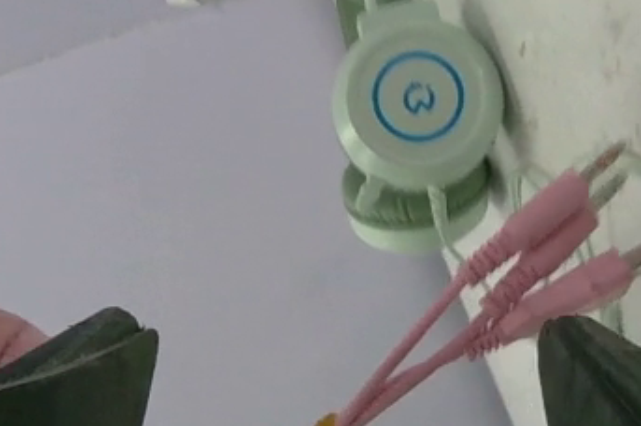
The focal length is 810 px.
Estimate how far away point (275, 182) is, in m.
0.860
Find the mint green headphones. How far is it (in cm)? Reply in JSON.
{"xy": [415, 98], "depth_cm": 46.0}
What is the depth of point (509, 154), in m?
0.503
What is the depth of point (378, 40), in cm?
46.4
